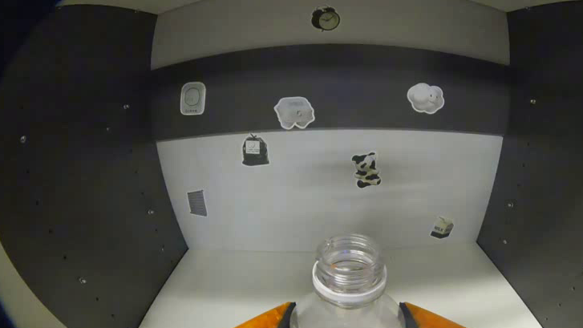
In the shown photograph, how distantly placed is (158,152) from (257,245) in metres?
0.216

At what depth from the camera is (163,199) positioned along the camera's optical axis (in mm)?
347

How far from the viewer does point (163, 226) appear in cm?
33.6

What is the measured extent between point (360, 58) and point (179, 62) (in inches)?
9.08

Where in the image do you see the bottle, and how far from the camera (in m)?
[348, 321], 0.088 m

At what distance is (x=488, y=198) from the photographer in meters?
0.291

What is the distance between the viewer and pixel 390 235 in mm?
331

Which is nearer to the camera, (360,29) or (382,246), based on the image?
(360,29)

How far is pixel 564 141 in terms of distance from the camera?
5.72 inches

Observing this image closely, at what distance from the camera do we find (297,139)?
1.015ft

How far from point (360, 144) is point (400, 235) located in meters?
0.163

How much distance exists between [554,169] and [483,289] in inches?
7.69

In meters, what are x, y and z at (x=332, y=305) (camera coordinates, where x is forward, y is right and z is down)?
(0.091, 0.014, 0.067)

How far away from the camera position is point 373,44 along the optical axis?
260mm

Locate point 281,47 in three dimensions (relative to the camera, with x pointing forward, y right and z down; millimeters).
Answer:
(277, -19, -156)

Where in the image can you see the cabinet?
(78, 168)

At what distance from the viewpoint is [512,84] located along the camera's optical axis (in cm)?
23.1

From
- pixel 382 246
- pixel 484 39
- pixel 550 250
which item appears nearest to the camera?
pixel 550 250

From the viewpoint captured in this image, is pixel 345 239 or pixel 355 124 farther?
pixel 355 124
